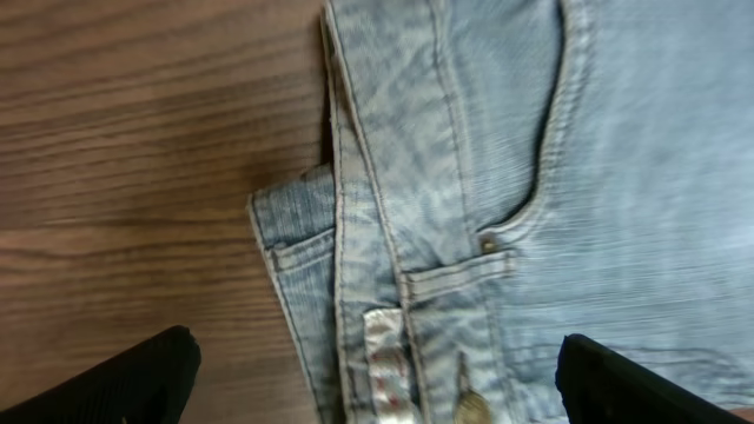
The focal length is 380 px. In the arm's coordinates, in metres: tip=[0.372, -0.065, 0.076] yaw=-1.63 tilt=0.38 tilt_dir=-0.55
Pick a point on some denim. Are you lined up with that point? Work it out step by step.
Denim: pixel (527, 212)
Going straight down, the gripper lands at: (342, 264)
Error right in the image ~ 0.091 m
Error up in the image ~ 0.022 m
Image right, in the arm's axes = (cos(yaw), sin(yaw)) = (cos(-1.63), sin(-1.63)) = (-0.059, -0.998)
Image up, in the arm's axes = (-sin(yaw), cos(yaw)) = (0.998, -0.059)
Move = error right * image right + error up * image up = 0.091 * (-0.059, -0.998) + 0.022 * (0.998, -0.059) = (0.017, -0.092) m
Target = tip + move = (0.372, -0.065) + (0.017, -0.092) = (0.389, -0.157) m
Length of the move = sqrt(0.017**2 + (-0.092)**2) = 0.094 m
Lined up (within 0.02 m)? 0.094 >= 0.02, so no
